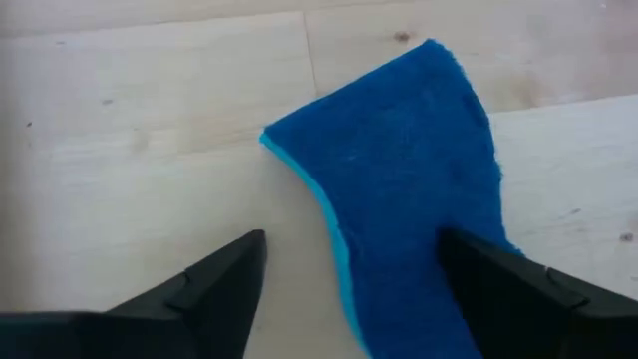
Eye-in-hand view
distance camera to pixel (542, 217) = 131 millimetres
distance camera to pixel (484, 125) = 115 millimetres
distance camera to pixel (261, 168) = 118 millimetres
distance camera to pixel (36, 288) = 107 millimetres
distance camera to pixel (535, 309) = 66 millimetres
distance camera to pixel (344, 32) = 124 millimetres
